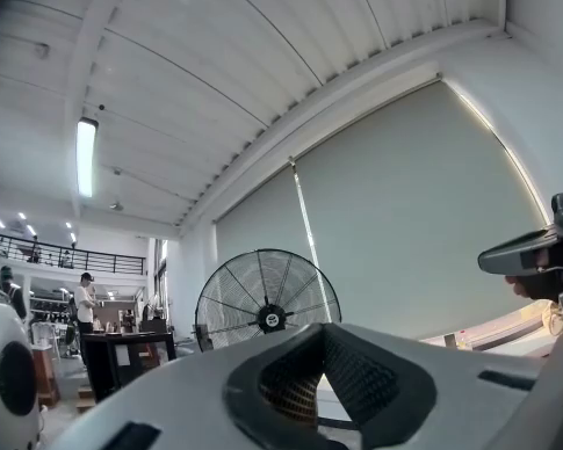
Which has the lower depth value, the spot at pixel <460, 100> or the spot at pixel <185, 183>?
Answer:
spot at pixel <460, 100>
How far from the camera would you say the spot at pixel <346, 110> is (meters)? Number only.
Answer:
1.4
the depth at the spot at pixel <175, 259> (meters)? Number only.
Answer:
3.8
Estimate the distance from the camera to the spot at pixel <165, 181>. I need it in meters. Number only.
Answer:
2.4
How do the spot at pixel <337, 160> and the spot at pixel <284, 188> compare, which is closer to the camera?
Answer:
spot at pixel <337, 160>
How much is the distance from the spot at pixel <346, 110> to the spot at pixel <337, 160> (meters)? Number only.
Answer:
0.5
